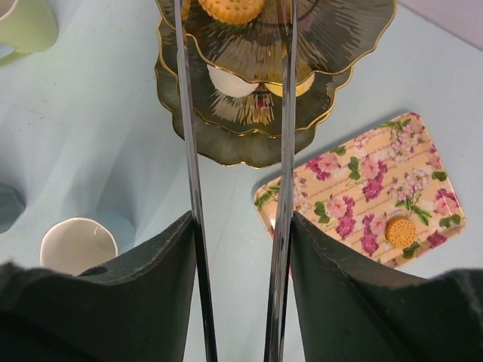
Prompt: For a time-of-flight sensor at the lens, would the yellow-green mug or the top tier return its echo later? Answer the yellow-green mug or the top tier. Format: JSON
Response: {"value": "the yellow-green mug"}

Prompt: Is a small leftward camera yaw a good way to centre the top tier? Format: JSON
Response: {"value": "no"}

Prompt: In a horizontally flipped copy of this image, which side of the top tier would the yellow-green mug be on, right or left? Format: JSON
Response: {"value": "right"}

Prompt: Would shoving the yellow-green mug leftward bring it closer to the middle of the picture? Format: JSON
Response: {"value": "no"}

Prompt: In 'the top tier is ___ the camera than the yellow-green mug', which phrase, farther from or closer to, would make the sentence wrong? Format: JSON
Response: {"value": "farther from"}

